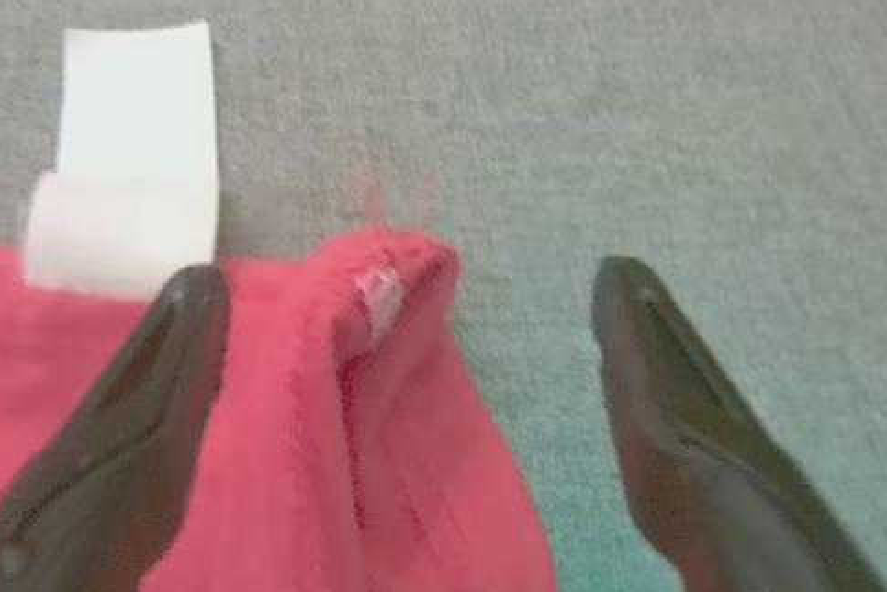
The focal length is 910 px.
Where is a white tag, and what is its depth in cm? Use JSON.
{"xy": [129, 201], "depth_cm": 13.6}
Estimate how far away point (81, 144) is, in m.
0.149
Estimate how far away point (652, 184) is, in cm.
15.9
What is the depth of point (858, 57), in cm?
18.1
